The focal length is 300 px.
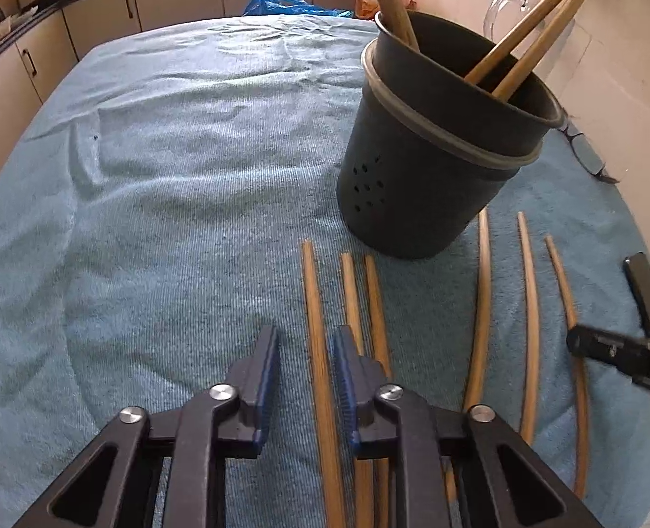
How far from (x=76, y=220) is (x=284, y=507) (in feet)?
0.620

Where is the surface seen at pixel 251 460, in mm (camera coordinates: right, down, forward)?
(-29, 80, 101)

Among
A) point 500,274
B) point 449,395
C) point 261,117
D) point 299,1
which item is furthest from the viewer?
point 299,1

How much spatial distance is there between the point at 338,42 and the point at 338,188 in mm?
238

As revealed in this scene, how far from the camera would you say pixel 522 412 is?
0.398 ft

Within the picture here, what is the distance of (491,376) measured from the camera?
5.12 inches

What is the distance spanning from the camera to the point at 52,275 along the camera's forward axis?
119 mm

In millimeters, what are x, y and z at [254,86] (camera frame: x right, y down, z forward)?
(-55, -143, 209)

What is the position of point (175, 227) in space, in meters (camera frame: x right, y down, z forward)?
(-0.078, -0.019, 0.144)

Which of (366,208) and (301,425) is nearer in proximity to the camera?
(301,425)

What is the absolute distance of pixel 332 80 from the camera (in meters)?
0.226

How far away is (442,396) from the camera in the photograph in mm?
124

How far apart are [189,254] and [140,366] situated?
2.35 inches

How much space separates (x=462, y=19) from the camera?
0.587m

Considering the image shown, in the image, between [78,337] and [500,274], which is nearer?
[78,337]

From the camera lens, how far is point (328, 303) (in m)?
0.138

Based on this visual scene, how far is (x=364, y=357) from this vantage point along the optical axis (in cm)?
10.2

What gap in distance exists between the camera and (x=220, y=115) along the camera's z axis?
0.189 meters

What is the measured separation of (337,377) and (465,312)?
0.078 meters

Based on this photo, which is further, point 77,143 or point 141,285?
point 77,143

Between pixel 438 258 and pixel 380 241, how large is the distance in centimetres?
3.8

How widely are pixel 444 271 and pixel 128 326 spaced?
161mm

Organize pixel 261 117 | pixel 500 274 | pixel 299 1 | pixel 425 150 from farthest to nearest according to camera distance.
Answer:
pixel 299 1 > pixel 261 117 > pixel 500 274 > pixel 425 150
